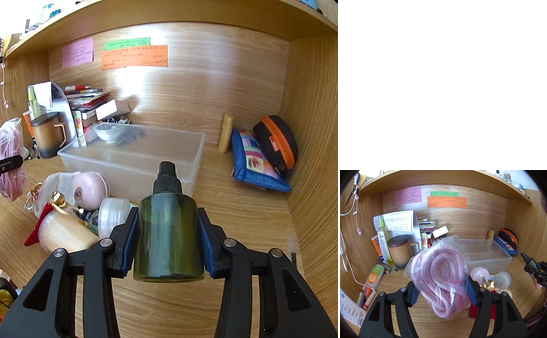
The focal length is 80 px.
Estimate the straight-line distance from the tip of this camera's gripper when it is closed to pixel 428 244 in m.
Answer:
0.237

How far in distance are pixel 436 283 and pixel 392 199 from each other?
0.461 m

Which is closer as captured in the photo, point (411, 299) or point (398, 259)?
point (411, 299)

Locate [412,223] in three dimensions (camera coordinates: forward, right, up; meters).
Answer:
(0.221, -0.098, 0.093)

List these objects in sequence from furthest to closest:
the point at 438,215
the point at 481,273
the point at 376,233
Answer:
1. the point at 438,215
2. the point at 376,233
3. the point at 481,273

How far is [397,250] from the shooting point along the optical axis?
23.5 centimetres

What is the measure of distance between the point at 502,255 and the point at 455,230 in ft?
0.919

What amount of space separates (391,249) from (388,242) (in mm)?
28

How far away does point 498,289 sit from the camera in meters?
0.138

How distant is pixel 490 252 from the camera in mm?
365

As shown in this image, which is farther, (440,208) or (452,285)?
(440,208)

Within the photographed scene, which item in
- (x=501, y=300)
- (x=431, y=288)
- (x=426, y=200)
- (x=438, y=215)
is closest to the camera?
(x=501, y=300)

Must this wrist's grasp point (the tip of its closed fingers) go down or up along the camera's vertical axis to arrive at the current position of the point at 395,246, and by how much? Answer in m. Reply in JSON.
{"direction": "up", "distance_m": 0.058}

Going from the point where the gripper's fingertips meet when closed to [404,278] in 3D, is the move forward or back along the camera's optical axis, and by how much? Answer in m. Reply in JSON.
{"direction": "forward", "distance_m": 0.118}

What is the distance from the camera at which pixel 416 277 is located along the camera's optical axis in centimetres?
7.6

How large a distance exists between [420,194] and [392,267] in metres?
0.366

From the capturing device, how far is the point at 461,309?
89mm

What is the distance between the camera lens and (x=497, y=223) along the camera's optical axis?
1.371 ft

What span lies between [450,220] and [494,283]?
36.3 centimetres

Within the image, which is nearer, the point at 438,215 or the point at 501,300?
the point at 501,300

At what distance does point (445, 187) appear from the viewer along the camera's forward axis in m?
0.293

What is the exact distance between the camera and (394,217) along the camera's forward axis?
0.698ft

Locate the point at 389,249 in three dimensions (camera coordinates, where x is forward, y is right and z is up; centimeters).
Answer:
(23.5, -19.3, 1.3)

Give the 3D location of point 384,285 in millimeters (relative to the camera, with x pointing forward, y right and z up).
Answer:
(210, -210, -113)

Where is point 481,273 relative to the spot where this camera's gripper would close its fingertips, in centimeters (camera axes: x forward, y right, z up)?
(6.6, 10.5, -2.0)

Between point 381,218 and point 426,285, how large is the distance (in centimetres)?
29.6

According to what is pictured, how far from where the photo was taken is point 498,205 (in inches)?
13.64
